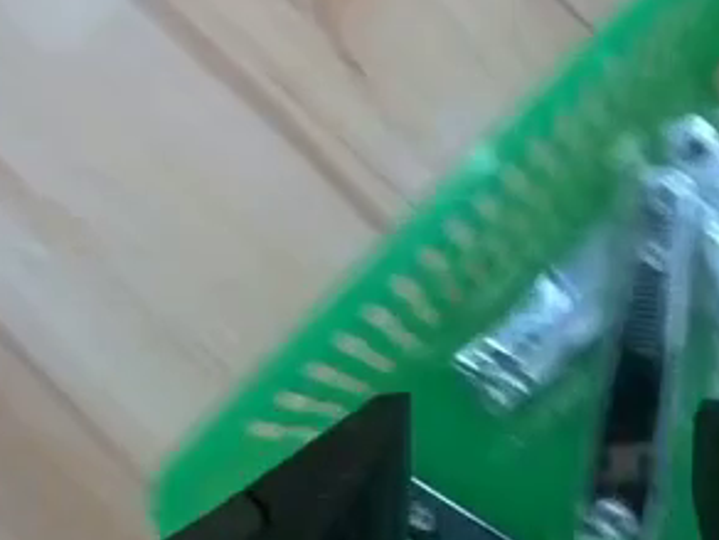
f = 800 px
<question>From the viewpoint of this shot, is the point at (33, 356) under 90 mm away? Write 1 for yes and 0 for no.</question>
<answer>0</answer>
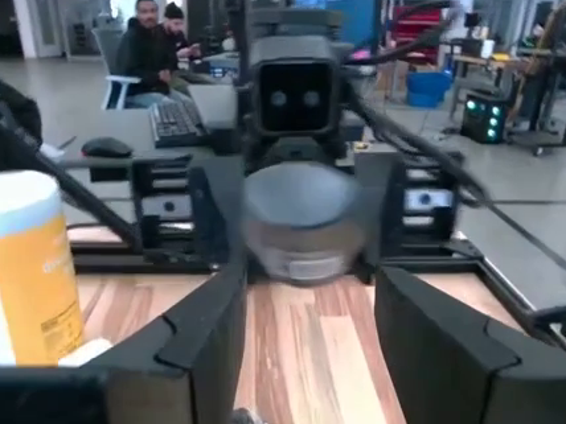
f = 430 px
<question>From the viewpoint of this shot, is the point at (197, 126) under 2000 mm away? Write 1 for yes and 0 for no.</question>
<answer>1</answer>
